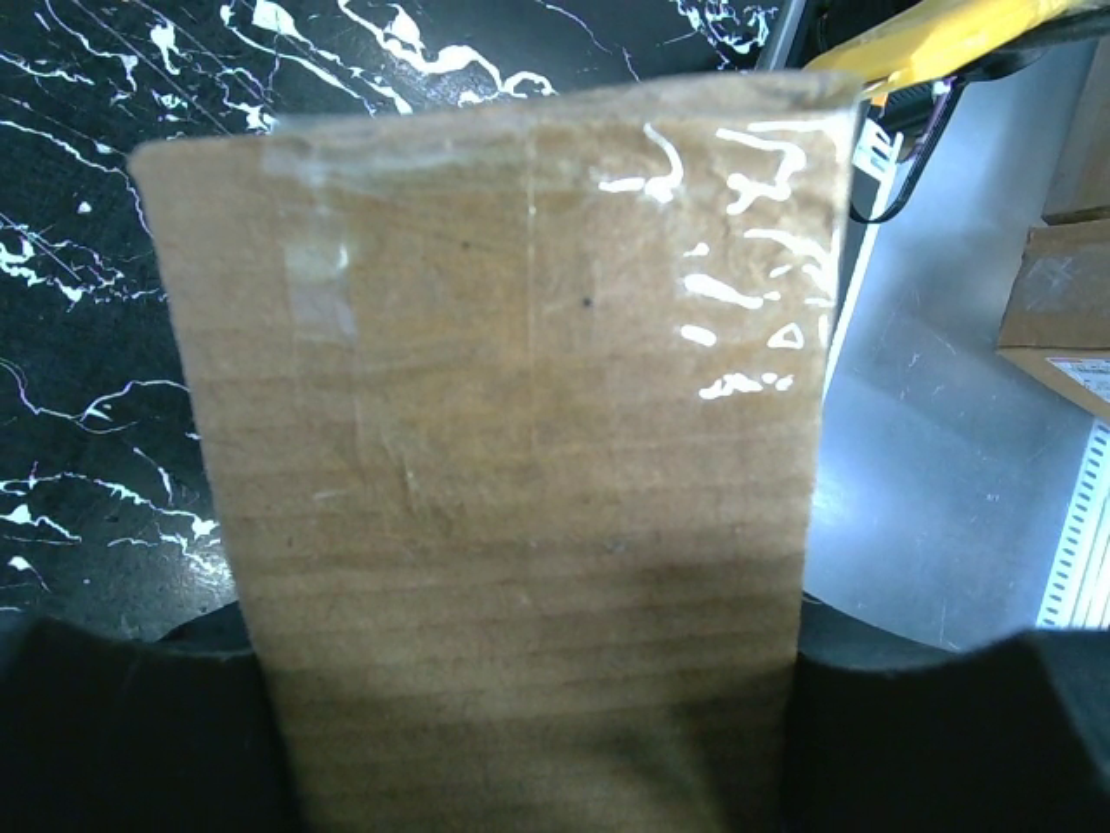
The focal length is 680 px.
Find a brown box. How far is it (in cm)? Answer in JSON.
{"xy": [1053, 337], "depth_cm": 51.4}
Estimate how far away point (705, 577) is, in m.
0.06
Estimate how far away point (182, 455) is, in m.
0.31
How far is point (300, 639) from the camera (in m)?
0.06
